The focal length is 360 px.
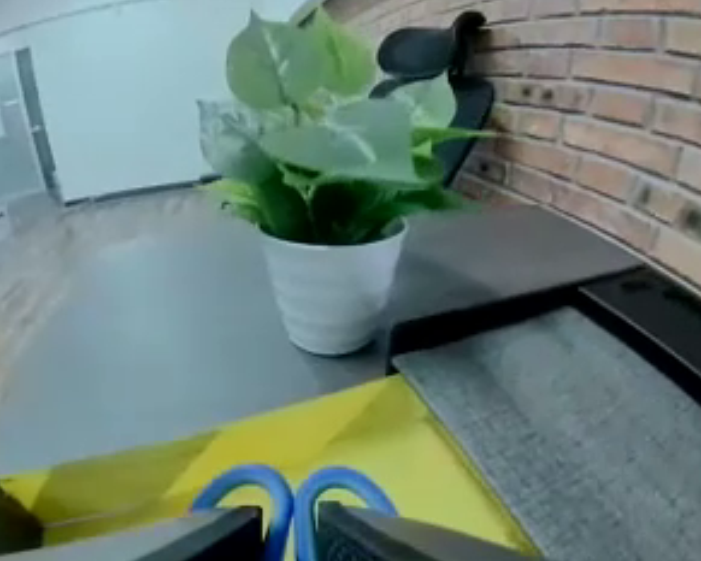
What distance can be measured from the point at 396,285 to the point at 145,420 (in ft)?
0.896

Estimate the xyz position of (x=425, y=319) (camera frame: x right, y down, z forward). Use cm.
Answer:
(3.9, 2.0, 19.0)

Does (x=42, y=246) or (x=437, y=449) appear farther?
(x=42, y=246)

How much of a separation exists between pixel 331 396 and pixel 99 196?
4518mm

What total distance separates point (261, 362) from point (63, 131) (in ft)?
14.643

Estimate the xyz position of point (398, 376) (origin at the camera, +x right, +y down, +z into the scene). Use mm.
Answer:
(27, 52, 193)

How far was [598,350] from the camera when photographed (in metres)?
0.198

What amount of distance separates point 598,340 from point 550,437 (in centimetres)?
9.5

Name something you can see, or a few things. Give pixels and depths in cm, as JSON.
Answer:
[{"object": "plant", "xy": [326, 143], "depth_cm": 14.3}, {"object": "yellow box", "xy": [121, 487], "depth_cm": 14.2}, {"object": "bench", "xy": [121, 311], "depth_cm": 32.2}]

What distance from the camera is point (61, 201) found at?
348.8 cm

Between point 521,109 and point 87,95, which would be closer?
point 521,109

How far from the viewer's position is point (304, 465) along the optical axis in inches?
7.26

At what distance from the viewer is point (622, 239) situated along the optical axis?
54.4 cm

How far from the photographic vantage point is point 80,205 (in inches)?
138.24

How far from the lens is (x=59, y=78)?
9.448 ft

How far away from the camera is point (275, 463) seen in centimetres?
18.0

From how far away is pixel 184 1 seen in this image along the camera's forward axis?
2993 mm

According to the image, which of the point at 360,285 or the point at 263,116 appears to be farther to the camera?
the point at 360,285
